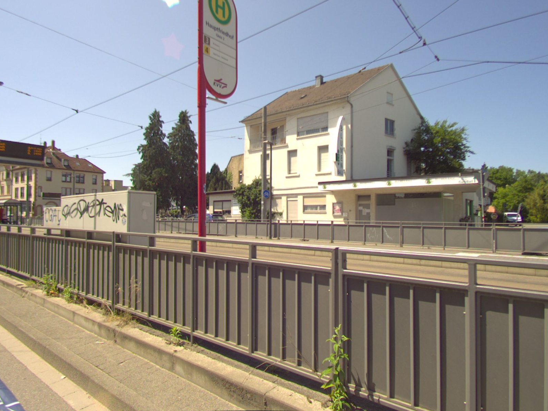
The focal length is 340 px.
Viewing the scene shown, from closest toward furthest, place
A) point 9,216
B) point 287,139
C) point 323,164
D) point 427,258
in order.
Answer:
1. point 427,258
2. point 323,164
3. point 287,139
4. point 9,216

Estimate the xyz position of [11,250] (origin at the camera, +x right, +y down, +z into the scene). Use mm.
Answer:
(-4965, 819, 6209)

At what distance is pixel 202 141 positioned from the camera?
130 inches

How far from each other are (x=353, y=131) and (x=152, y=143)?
31.2m

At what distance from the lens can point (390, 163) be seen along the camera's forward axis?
3014 cm

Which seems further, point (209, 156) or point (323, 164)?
point (323, 164)

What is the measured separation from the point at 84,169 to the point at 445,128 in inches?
2960

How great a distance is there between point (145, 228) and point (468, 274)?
8.11m

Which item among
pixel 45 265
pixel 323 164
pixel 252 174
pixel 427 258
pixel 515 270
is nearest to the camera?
pixel 45 265

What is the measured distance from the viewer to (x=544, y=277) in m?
8.23

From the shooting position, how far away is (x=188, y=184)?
162ft

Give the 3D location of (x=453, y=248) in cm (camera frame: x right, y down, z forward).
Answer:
(607, 141, 1197)

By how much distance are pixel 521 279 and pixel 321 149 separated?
2075 cm

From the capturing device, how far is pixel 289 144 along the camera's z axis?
1164 inches

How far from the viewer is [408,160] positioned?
31825mm

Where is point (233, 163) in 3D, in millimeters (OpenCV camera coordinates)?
(-7619, -7587, 63931)

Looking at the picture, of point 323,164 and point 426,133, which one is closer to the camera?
point 323,164

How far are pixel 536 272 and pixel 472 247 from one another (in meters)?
3.21

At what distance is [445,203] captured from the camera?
22.4 meters

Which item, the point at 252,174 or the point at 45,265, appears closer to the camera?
the point at 45,265

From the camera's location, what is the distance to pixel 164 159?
47160 mm

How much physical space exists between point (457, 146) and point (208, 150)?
32.1m

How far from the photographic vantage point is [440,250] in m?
11.7
